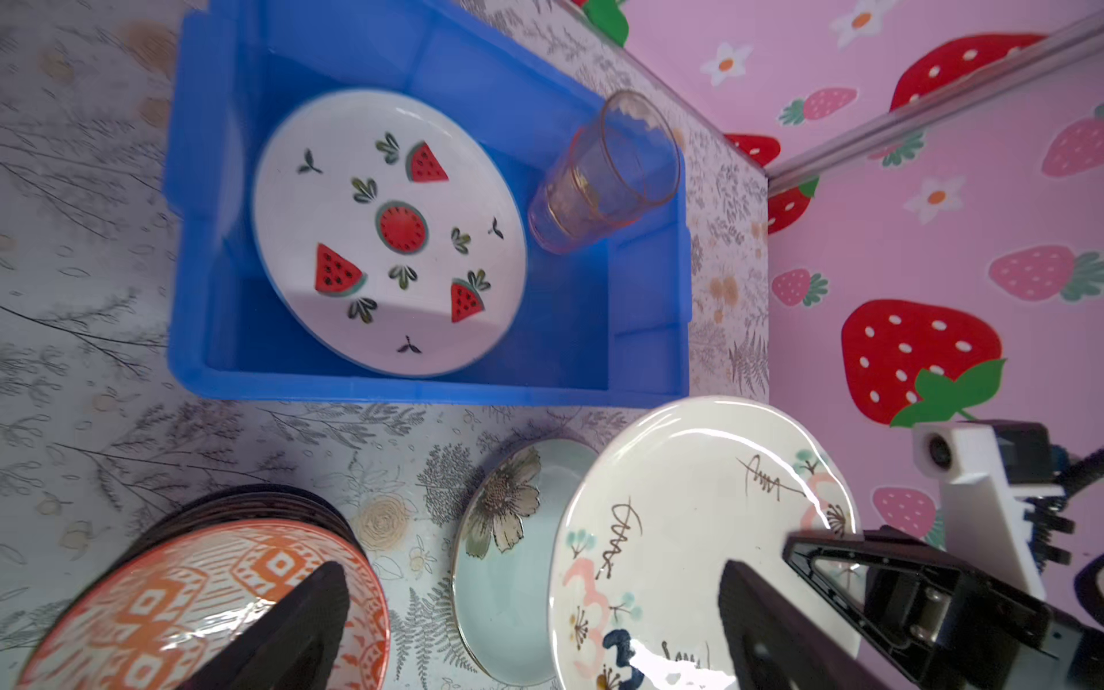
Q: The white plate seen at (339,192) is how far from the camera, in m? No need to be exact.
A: Roughly 0.28 metres
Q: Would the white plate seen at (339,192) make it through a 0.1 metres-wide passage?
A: No
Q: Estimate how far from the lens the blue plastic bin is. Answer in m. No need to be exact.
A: Roughly 0.42 metres
